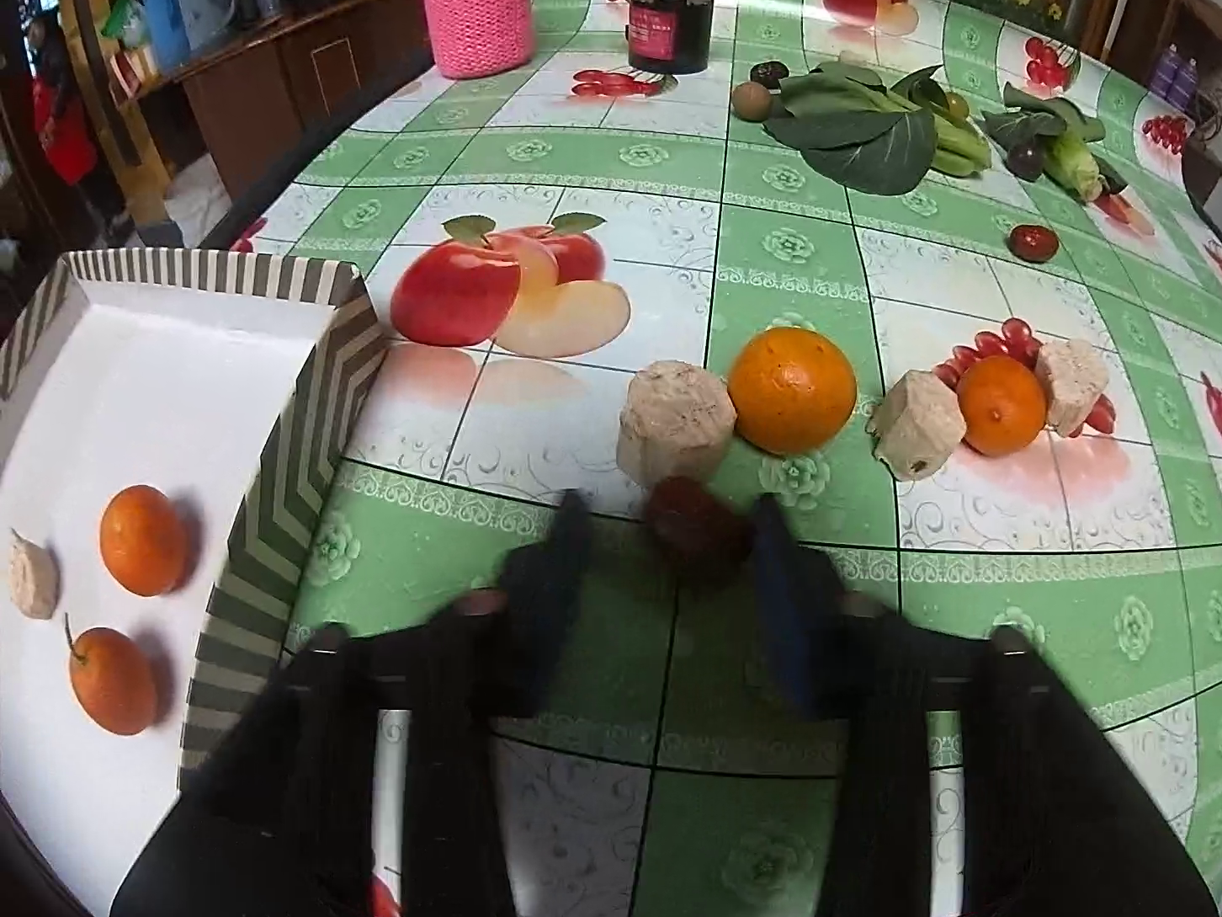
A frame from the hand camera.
<question>Along the viewing direction, how far away is the orange at column 792, row 386 in centimeters? Just the number.</question>
<answer>12.5</answer>
<question>With the gripper opened to 7.7 cm, will the orange at column 792, row 386 fit between the fingers? Return a boolean.</question>
<answer>True</answer>
<question>How far does the camera sit from the pale chunk at column 918, row 424 in centimeters? Just the number.</question>
<answer>12.6</answer>
